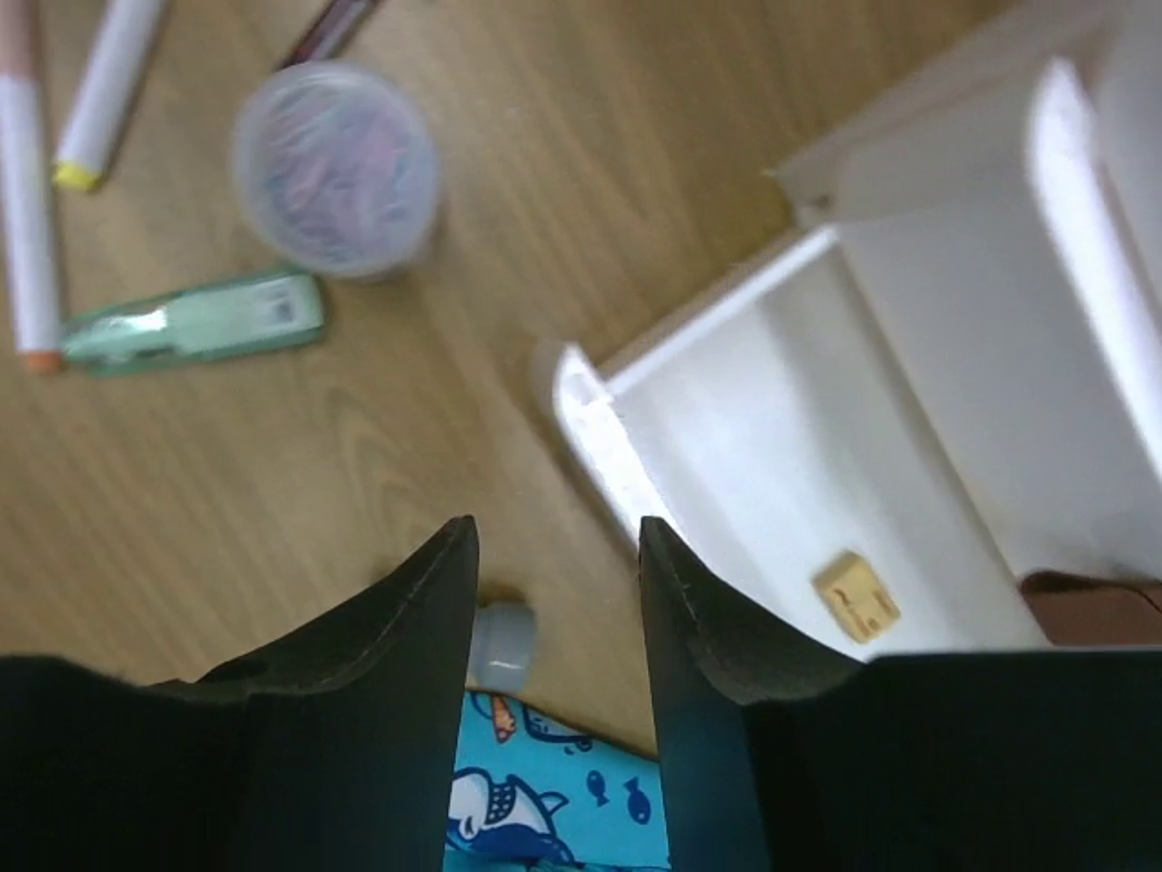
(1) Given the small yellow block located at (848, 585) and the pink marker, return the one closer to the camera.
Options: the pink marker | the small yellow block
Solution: the pink marker
